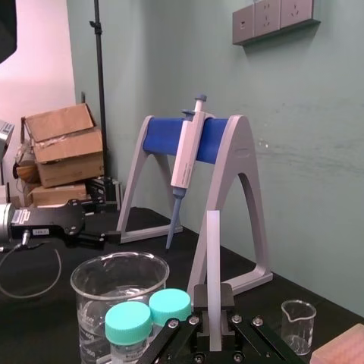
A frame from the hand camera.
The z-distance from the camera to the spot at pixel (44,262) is 57 cm.
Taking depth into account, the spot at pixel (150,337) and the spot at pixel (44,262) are 42 cm apart.
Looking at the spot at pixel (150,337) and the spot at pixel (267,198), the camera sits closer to the spot at pixel (150,337).
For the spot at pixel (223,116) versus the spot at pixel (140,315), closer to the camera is the spot at pixel (140,315).
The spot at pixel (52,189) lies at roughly 176 cm from the camera.
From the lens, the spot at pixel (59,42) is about 236 cm away.
